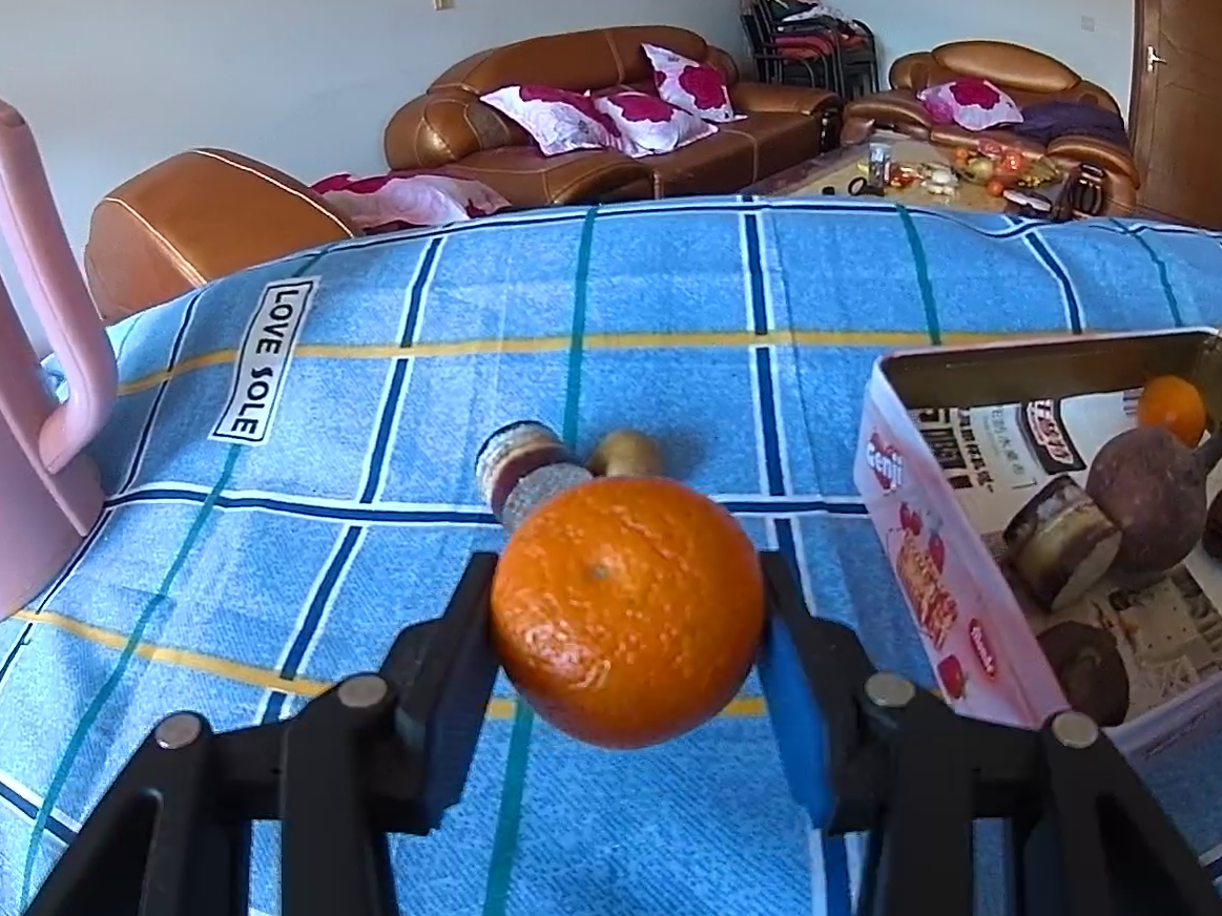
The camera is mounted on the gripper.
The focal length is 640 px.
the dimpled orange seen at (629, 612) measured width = 4.3 cm
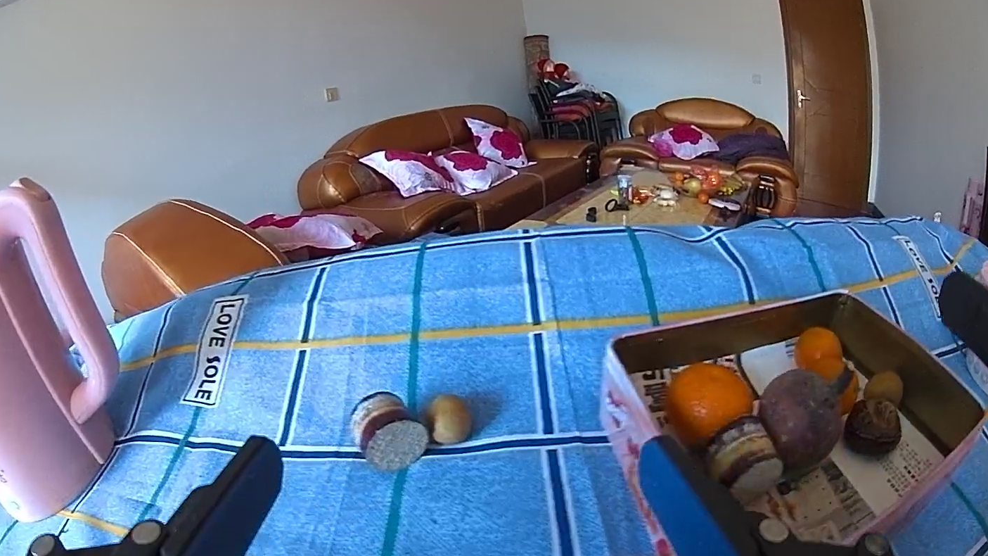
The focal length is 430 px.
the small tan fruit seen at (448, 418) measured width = 2.3 cm
